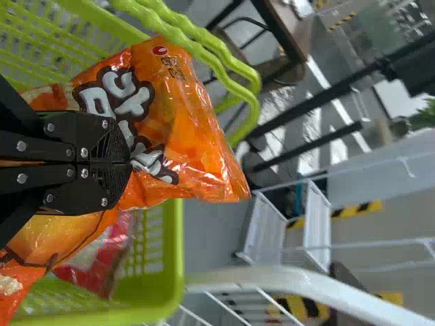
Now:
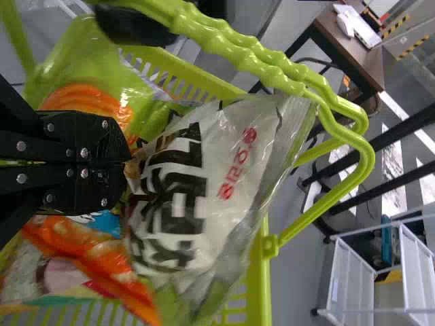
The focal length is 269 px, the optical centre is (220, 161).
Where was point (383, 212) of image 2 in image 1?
[298, 171]
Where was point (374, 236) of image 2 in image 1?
[288, 191]
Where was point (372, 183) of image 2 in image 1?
[293, 145]
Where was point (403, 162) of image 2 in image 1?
[320, 128]
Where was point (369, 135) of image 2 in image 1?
[294, 101]
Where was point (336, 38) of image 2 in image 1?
[271, 3]
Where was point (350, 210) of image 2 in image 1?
[272, 168]
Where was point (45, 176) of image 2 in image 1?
on the gripper
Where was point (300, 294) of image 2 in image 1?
[222, 240]
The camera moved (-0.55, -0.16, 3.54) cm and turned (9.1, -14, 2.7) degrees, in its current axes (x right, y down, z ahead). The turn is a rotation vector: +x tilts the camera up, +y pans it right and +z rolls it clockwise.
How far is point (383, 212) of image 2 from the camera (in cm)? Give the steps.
In image 1: (298, 171)
Lens distortion: small
With the camera's turn undone = (298, 171) rotated by (-9.1, 14, -2.7) degrees = (380, 212)
Disparity in x = 380 - 383 = -3 px, too small to triangulate
Estimated depth ≈ 246.9 cm
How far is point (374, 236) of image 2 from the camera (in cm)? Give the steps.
In image 1: (288, 191)
Lens distortion: small
With the camera's turn undone = (288, 191) rotated by (-9.1, 14, -2.7) degrees = (371, 236)
Disparity in x = 371 - 374 = -3 px, too small to triangulate
Estimated depth ≈ 214.1 cm
